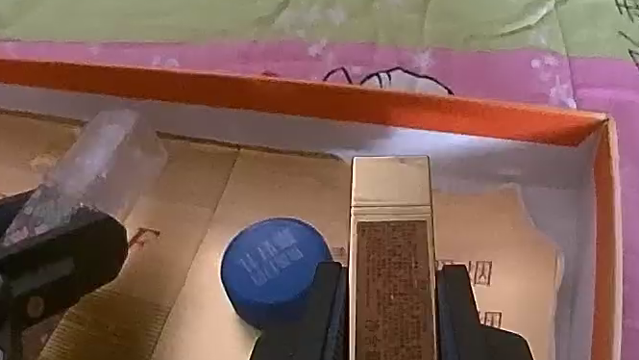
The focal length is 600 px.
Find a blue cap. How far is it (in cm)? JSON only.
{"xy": [271, 260], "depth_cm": 14.7}
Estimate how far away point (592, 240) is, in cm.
13.9
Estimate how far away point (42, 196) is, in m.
0.138
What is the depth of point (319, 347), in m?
0.088
